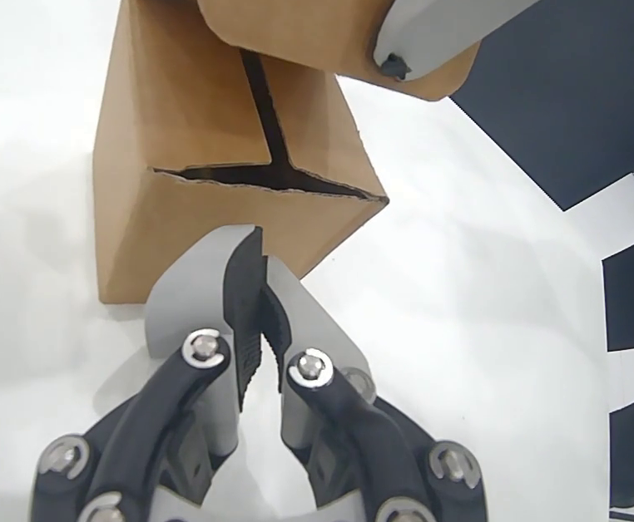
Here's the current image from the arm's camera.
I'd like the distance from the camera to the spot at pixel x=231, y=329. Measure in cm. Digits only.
8.9
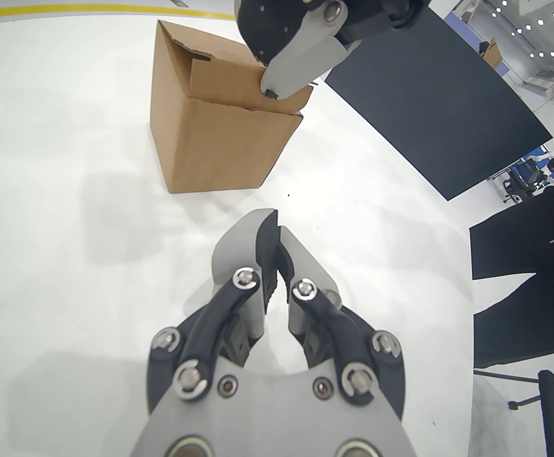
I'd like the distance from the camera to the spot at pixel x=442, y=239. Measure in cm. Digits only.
34.3
